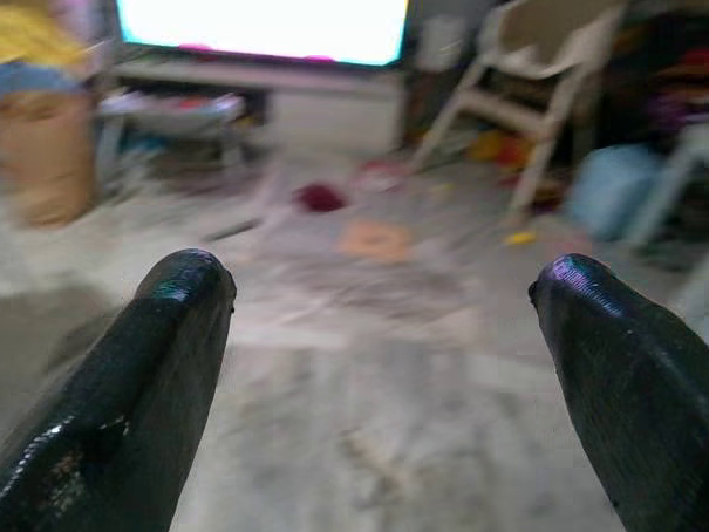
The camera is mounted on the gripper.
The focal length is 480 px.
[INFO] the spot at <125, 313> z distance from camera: 7.4 cm
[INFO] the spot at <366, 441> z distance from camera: 97.9 cm
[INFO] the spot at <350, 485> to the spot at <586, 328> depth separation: 82.6 cm
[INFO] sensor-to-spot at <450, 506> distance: 89.7 cm
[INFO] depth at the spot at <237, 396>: 102.7 cm
